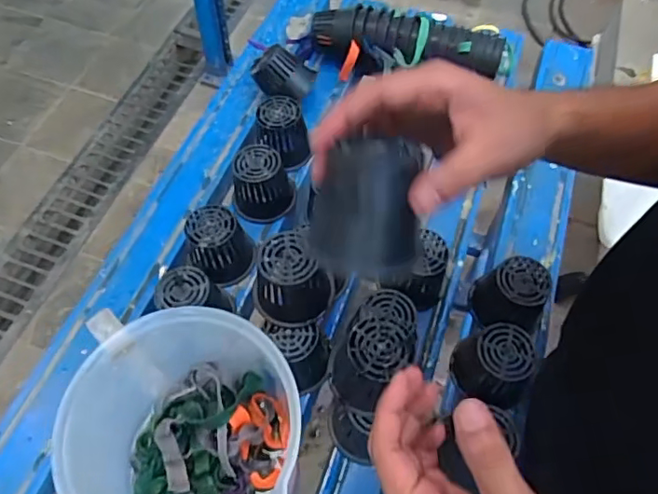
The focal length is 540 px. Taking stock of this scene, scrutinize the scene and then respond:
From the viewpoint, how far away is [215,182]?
26.81 inches

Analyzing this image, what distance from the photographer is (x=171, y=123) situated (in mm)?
1798

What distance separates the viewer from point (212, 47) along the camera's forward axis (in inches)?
73.14

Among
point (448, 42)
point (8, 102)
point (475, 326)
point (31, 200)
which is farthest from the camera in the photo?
point (8, 102)

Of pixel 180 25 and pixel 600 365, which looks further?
pixel 180 25

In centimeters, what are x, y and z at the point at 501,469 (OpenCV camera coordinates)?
(8.4, 10.8, 26.5)

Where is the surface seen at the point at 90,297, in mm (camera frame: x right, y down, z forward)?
(-264, 56, 602)

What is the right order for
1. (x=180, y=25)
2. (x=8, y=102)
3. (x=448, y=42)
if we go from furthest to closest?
1. (x=180, y=25)
2. (x=8, y=102)
3. (x=448, y=42)

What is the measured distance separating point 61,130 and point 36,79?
9.92 inches

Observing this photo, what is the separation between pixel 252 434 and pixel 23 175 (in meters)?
1.573

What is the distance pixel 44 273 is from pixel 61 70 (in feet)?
2.576

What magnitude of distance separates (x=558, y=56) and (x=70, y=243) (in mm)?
1401

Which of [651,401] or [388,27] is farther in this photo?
[388,27]

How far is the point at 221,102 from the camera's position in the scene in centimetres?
75.0

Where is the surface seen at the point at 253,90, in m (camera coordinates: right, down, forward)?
(-0.105, -0.219, 0.762)

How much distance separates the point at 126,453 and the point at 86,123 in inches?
65.48

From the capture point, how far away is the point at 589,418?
0.413 m

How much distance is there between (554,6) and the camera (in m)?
2.168

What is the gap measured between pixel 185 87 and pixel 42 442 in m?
1.580

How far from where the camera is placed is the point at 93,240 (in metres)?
1.577

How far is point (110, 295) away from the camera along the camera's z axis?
60.4cm

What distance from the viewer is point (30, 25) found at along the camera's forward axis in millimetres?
2087

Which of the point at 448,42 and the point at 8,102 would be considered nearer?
the point at 448,42
